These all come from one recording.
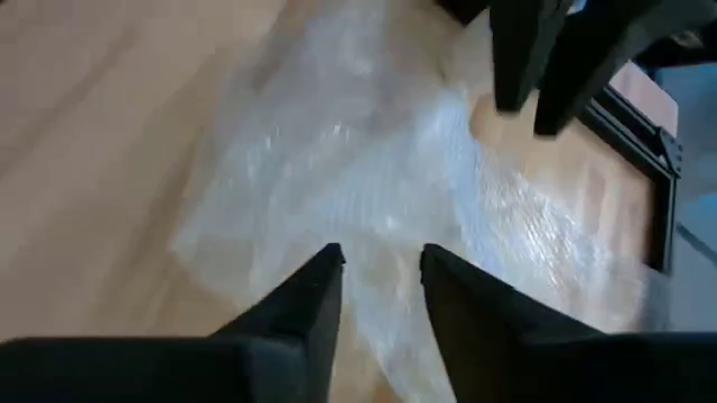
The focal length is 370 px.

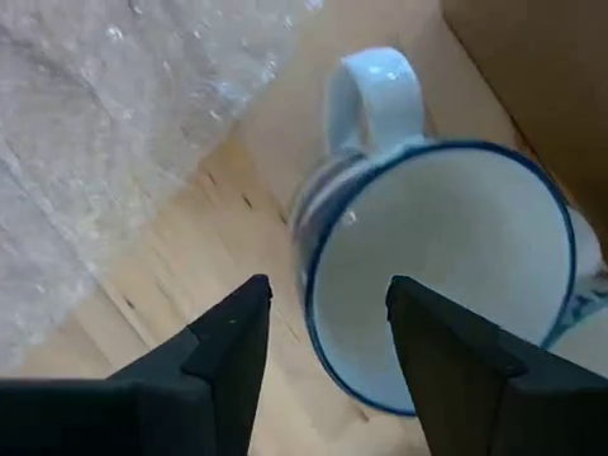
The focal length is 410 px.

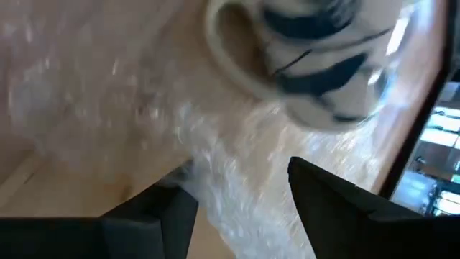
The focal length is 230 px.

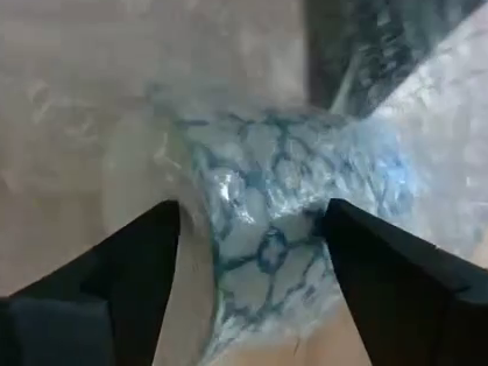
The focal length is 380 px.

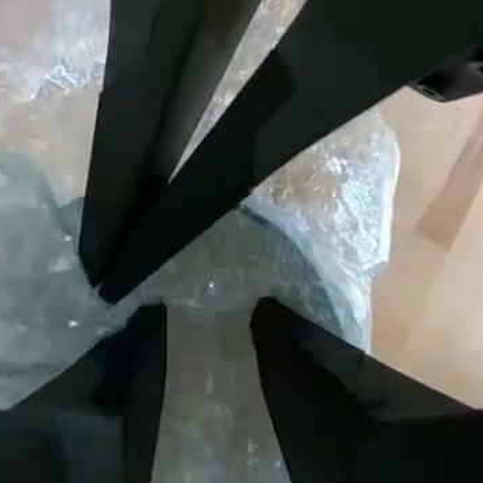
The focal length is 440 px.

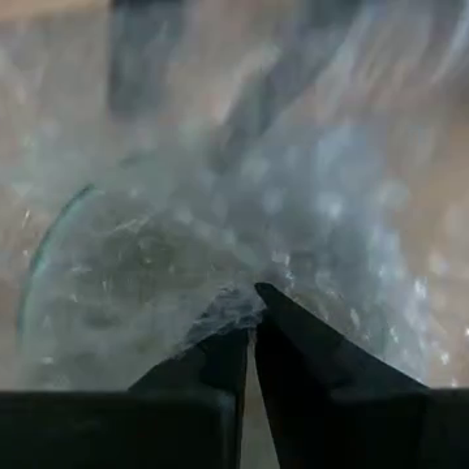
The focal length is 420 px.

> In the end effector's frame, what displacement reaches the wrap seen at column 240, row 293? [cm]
Left: 0.6 centimeters, up: 1.0 centimeters, back: 1.0 centimeters
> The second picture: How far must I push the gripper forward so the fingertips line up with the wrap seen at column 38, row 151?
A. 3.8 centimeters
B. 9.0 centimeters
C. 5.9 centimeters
B
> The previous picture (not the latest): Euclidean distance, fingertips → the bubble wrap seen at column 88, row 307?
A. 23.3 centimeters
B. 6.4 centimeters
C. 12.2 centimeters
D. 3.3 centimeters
D
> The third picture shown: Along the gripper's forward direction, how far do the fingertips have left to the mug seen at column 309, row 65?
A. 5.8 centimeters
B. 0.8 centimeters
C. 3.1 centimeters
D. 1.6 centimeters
C
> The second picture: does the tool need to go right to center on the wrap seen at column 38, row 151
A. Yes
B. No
B
